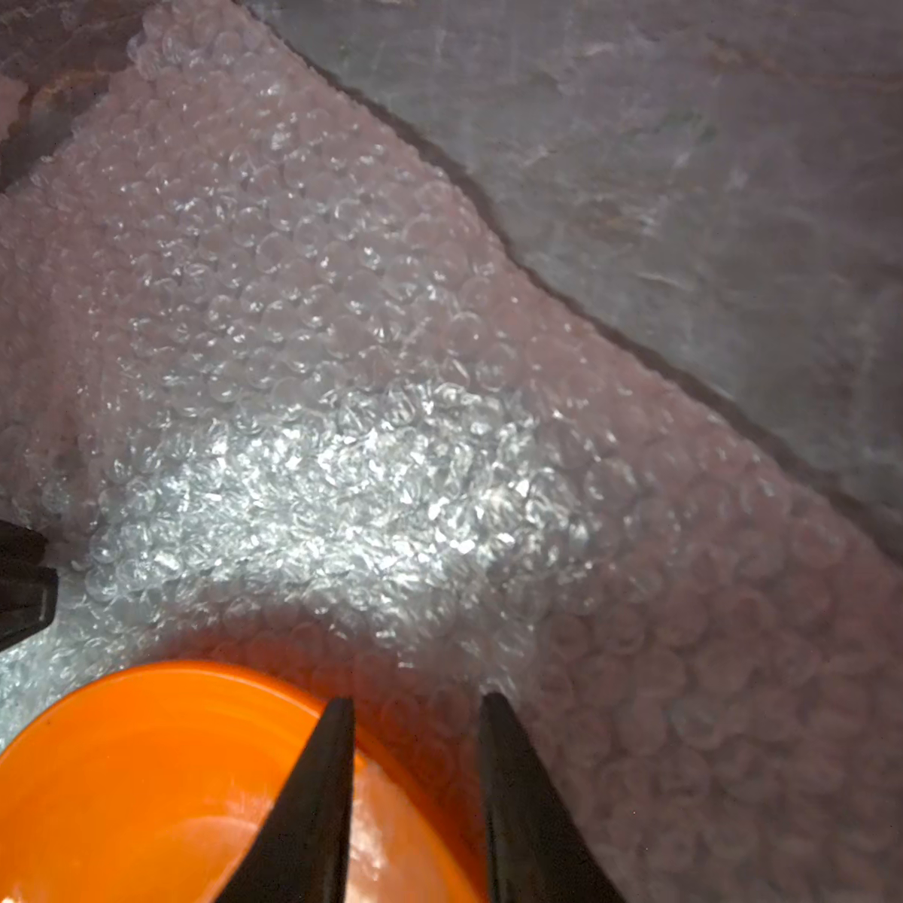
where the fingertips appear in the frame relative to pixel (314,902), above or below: Above
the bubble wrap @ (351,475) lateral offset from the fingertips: 1.6 centimeters to the left
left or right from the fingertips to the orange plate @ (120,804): Left
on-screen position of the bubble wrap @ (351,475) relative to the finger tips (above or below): Above
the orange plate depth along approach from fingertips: 1.0 centimeters
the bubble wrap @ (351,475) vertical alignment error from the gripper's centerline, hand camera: 2.5 centimeters up
